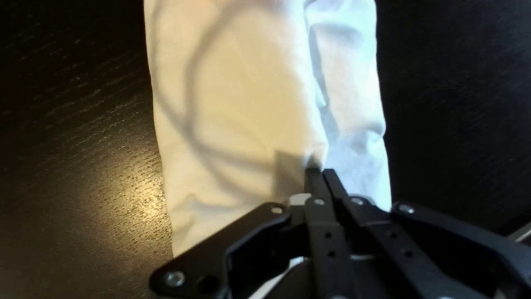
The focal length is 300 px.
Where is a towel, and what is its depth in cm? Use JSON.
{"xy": [268, 112], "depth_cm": 17.5}
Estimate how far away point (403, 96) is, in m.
0.23
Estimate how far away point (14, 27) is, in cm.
21.6
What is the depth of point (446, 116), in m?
0.23
